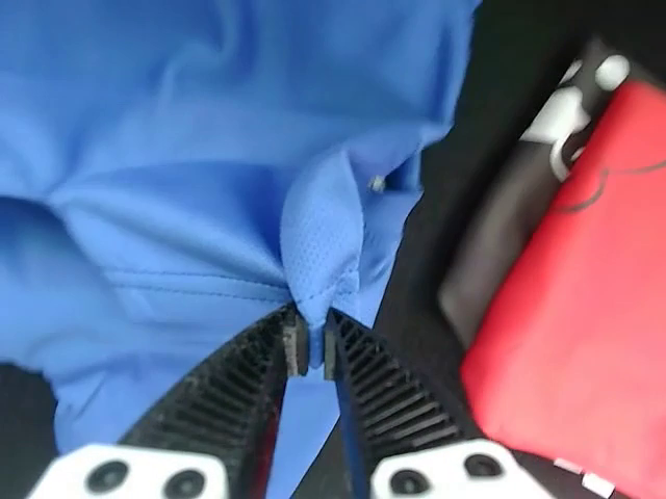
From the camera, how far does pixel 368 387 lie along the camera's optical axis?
98 mm

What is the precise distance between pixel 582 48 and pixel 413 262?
11.9cm

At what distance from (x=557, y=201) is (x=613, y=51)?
70 mm

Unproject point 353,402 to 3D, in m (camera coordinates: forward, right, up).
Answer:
(0.094, 0.005, -0.032)

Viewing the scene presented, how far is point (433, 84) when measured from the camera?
193mm

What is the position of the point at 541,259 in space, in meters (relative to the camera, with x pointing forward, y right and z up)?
(0.192, 0.087, -0.007)

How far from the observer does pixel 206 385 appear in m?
0.096

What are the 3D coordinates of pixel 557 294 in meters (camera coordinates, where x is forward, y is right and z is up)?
(0.189, 0.091, -0.021)

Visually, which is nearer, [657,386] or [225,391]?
[225,391]

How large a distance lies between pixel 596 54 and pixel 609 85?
0.051ft

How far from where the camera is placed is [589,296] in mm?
188

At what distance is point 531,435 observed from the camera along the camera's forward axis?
0.646 feet

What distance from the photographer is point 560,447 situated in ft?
0.655

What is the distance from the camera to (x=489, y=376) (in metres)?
0.196

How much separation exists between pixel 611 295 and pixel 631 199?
0.039 meters

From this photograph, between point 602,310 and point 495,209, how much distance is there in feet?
0.189

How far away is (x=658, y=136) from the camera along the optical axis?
0.594ft

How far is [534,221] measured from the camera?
20.0cm

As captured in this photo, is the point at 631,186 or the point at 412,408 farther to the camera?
the point at 631,186

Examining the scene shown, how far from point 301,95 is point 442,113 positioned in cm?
5.8

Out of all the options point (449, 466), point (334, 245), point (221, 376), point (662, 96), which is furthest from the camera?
point (662, 96)

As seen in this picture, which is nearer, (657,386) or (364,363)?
(364,363)

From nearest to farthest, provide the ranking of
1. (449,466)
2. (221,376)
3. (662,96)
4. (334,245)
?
(449,466) → (221,376) → (334,245) → (662,96)
